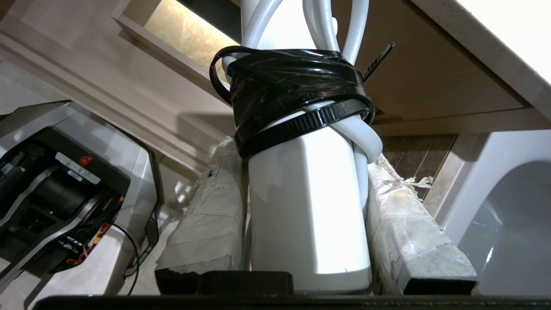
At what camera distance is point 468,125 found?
0.553 metres

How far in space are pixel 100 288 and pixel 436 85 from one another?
3.179 feet

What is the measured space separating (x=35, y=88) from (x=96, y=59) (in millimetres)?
381

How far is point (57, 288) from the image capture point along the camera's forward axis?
30.42 inches

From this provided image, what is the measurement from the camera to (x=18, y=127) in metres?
0.717

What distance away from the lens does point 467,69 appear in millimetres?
401

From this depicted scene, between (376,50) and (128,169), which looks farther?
(128,169)

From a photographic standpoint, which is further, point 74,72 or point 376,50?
point 74,72

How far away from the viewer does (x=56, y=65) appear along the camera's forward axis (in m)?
0.721

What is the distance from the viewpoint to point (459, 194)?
1.972 ft

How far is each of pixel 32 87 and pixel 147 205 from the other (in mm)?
598

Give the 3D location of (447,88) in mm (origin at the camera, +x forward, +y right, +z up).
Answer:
(475, 298, 118)

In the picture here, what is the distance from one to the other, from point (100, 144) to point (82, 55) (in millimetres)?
241

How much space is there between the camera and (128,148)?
2.542 ft

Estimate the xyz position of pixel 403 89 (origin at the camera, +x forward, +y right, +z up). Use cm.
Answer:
(55.2, 25.6, 13.5)

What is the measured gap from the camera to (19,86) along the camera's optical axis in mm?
913

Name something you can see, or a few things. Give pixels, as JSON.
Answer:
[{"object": "black tie", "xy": [292, 94]}]
